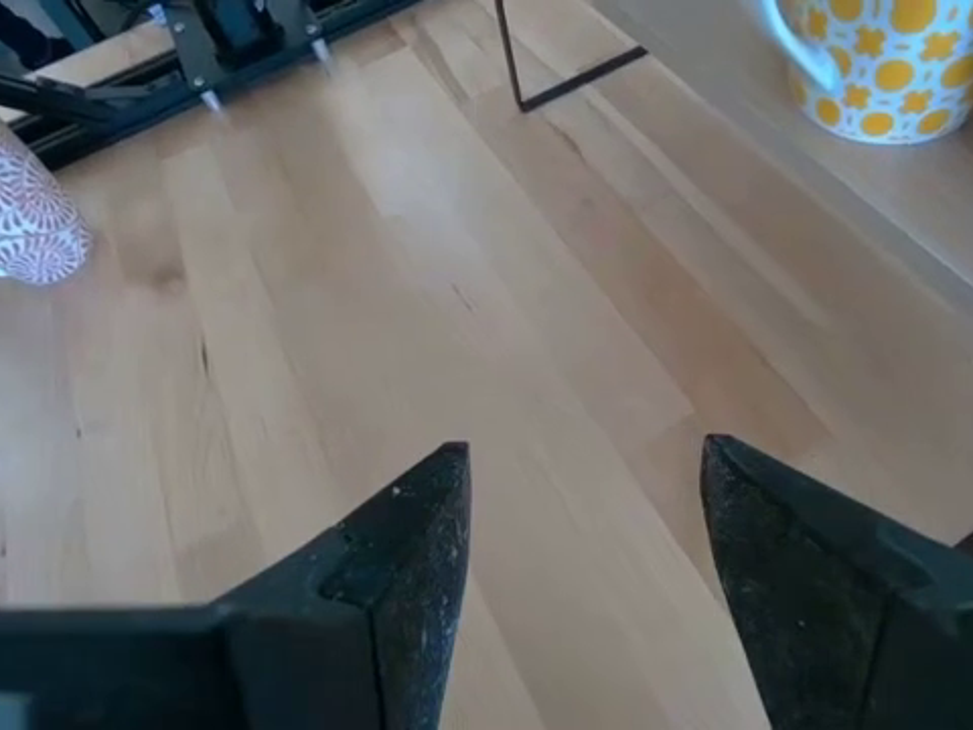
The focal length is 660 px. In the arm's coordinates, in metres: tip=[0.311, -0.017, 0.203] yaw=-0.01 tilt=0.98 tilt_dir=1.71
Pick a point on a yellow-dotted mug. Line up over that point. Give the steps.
Yellow-dotted mug: pixel (899, 59)
Going straight down, the gripper lands at: (652, 688)
Gap right in the picture ≈ 0.099 m
Gap up in the picture ≈ 0.138 m
Picture right, in the arm's axes = (cos(yaw), sin(yaw)) = (cos(-0.01), sin(-0.01)) = (1.000, -0.010)
Picture up, in the arm's axes = (-sin(yaw), cos(yaw)) = (0.010, 1.000)
Move = gap right × picture right + gap up × picture up = 0.099 × (1.000, -0.010) + 0.138 × (0.010, 1.000) = (0.100, 0.137) m
Goal = tip + move = (0.311, -0.017) + (0.100, 0.137) = (0.411, 0.120) m
Distance to move = √(0.100² + 0.137²) = 0.170 m
Lined up to begin with (within 0.02 m)? 0.170 ≥ 0.02, so no
